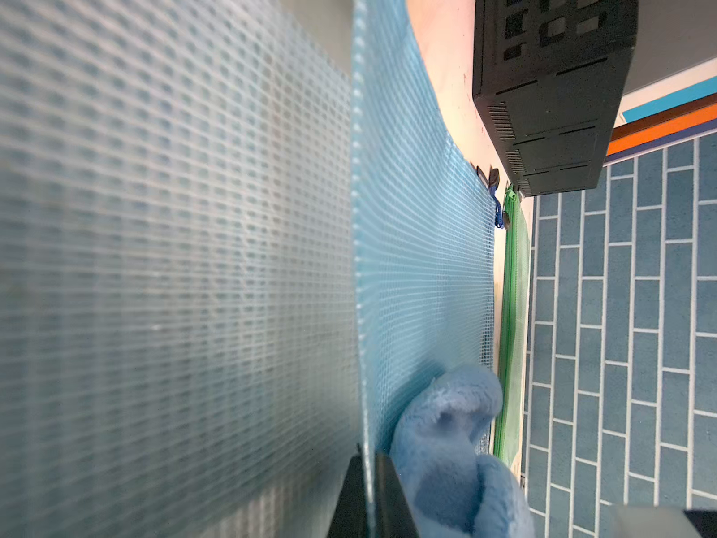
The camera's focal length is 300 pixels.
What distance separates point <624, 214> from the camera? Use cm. 56.9 cm, roughly.
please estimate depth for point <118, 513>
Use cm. 4.9 cm, roughly.
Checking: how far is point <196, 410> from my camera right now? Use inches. I'd say 2.3 in.
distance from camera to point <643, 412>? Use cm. Somewhere near 52.2 cm.
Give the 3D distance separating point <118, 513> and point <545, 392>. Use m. Straight line: 0.757 m.
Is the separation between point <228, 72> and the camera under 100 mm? Yes.
